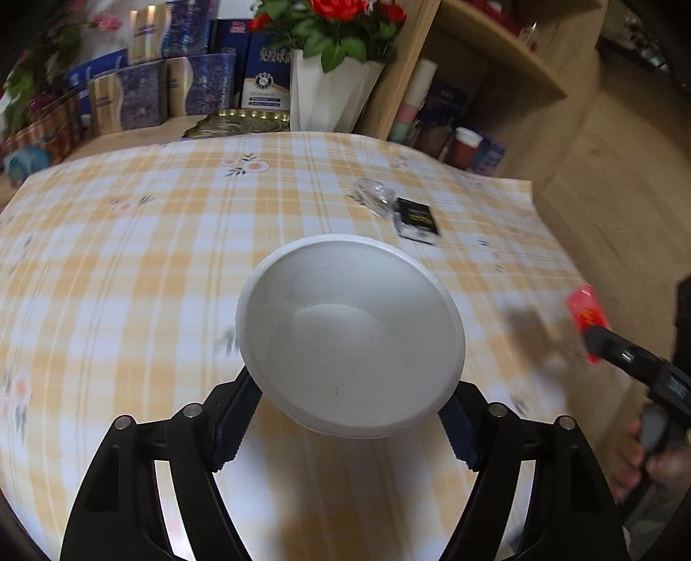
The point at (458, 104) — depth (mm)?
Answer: 625 millimeters
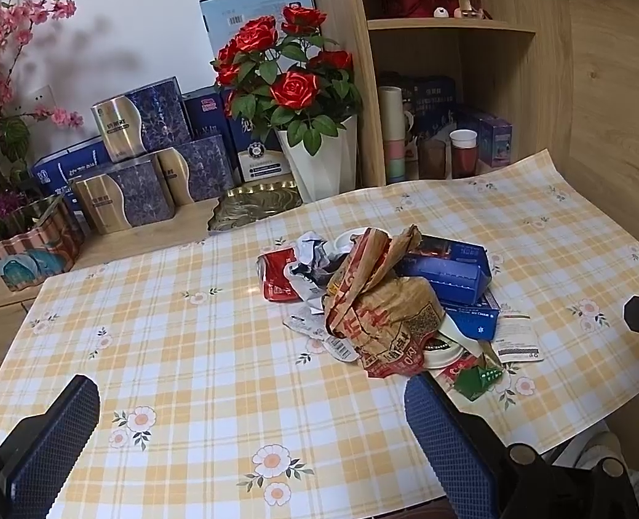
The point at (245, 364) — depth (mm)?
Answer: 460 millimeters
